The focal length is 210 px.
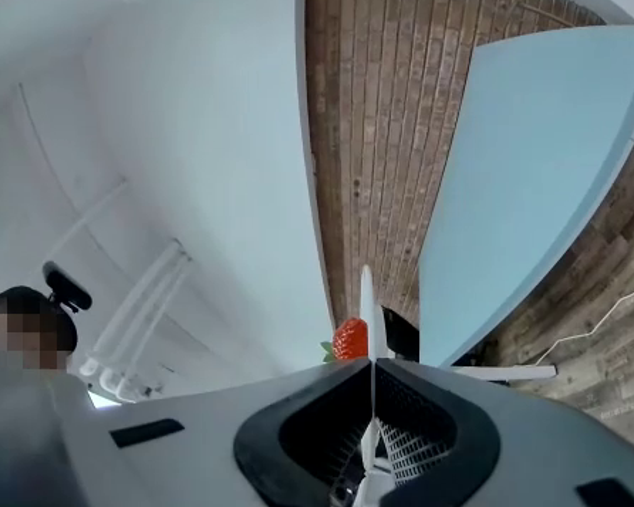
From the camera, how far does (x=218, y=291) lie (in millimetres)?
2293

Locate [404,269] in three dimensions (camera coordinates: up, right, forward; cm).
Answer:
(-11.4, 61.4, 143.5)

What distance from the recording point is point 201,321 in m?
2.55

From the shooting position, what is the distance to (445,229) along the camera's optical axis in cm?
77.5

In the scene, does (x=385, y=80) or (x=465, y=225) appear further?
(x=385, y=80)

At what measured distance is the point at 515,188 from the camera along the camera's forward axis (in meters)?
0.30

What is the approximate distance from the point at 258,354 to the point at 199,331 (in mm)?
1481

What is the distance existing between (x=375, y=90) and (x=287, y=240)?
96.7 centimetres

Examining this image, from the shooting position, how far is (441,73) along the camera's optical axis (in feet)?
1.98

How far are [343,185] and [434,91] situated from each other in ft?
2.11

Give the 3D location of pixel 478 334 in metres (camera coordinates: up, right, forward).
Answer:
(-0.207, 0.387, 0.414)

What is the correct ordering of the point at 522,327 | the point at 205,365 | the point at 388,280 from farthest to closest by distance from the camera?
the point at 205,365 → the point at 388,280 → the point at 522,327

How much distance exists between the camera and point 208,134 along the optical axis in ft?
3.36

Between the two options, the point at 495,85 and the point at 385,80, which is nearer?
the point at 495,85

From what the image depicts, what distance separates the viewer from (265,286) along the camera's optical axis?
6.189ft

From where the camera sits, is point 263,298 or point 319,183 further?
point 263,298

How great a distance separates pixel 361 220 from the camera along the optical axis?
1.27 metres

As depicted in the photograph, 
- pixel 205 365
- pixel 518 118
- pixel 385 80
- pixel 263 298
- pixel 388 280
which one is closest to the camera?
pixel 518 118

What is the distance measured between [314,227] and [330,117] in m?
0.60

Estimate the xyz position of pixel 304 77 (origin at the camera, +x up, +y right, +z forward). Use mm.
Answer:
(723, -88, 763)

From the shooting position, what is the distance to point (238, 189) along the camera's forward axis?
1.22 metres

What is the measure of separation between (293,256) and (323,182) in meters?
0.55

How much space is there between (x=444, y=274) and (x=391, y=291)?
38.36 inches
